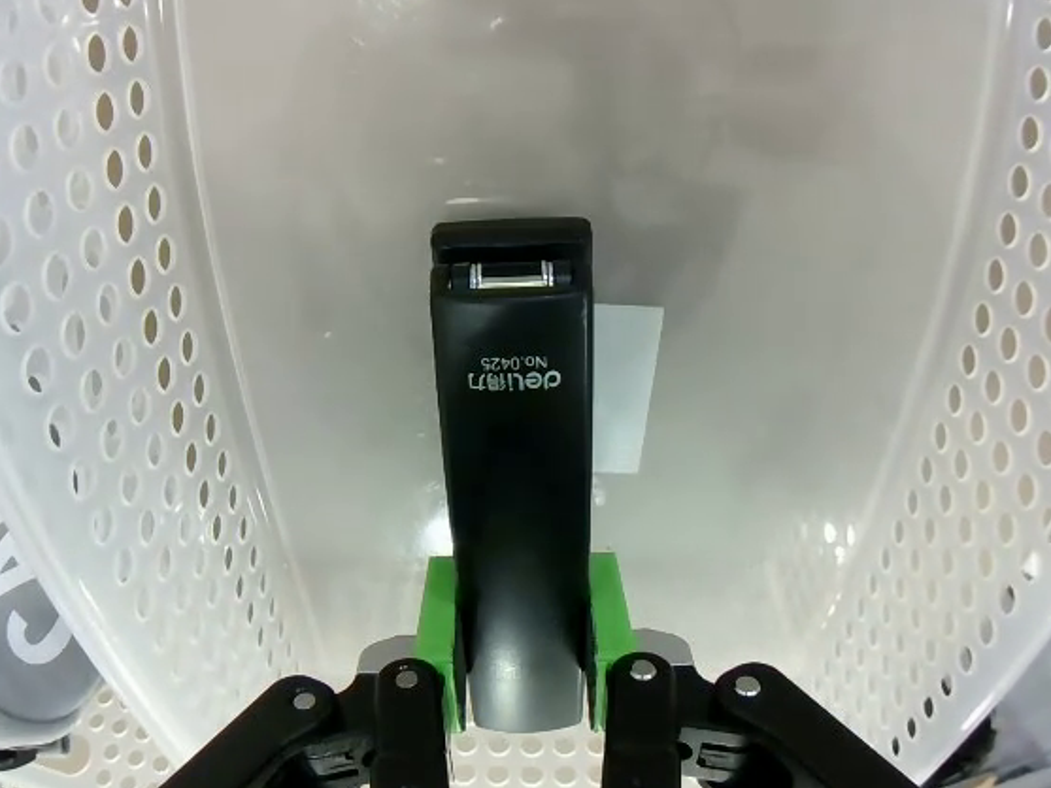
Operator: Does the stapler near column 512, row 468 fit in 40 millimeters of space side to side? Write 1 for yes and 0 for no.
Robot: 1
